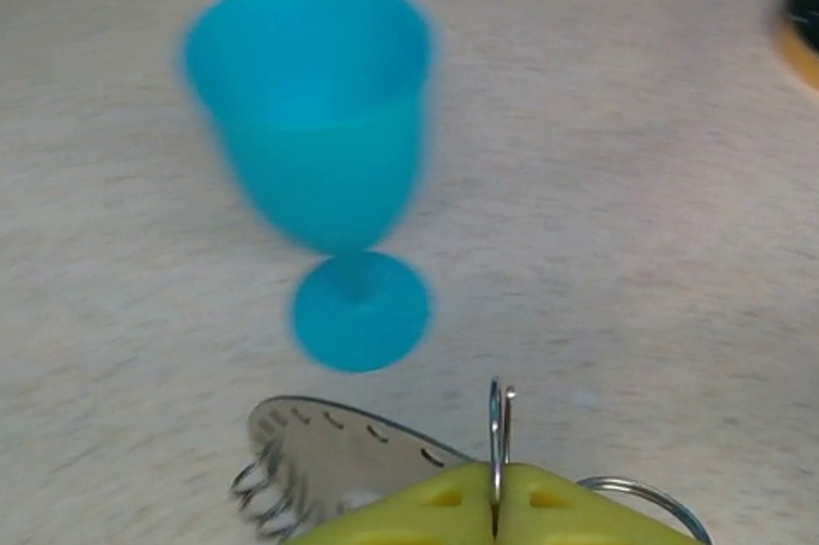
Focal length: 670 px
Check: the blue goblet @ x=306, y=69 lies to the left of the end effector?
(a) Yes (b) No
a
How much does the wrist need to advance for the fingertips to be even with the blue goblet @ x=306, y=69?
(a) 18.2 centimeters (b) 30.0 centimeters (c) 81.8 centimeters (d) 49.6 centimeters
a
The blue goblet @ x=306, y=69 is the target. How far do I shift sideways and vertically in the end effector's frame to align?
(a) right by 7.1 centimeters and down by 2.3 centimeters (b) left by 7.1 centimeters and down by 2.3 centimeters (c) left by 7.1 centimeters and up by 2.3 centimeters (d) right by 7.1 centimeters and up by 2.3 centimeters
c
